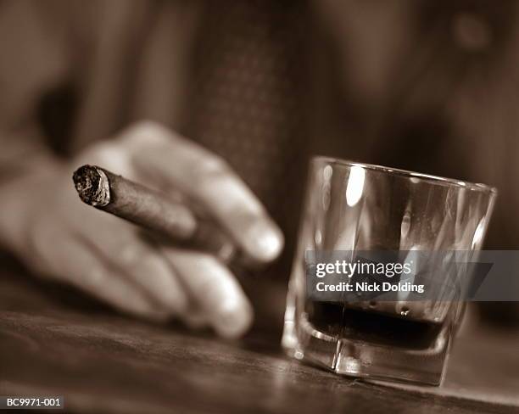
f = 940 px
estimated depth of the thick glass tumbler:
0.412 m
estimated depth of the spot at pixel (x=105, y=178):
0.382 m
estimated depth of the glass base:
0.417 m
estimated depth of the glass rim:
0.404 m
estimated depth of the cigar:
0.422 m
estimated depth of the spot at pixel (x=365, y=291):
0.415 m
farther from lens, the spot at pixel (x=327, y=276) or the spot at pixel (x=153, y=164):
the spot at pixel (x=153, y=164)
